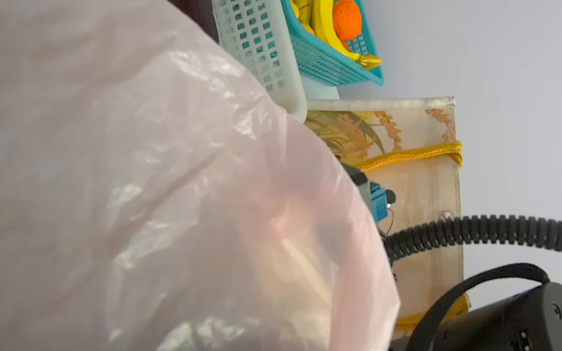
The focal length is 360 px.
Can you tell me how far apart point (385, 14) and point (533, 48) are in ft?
1.027

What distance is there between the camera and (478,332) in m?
0.144

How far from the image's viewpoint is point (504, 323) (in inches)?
5.28

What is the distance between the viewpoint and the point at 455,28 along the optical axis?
69.6cm

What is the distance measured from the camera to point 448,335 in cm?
15.9

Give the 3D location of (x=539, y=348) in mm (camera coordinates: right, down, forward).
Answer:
(99, 62, 119)

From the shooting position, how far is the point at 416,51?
0.744 m

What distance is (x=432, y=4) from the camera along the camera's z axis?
28.38 inches

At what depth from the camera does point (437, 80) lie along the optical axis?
72.0cm

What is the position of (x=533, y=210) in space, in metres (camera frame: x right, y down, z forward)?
(0.495, 0.063, 0.623)

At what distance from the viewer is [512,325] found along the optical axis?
13.1 centimetres

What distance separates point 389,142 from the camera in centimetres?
39.5

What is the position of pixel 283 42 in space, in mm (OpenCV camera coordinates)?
(7, -133, 403)
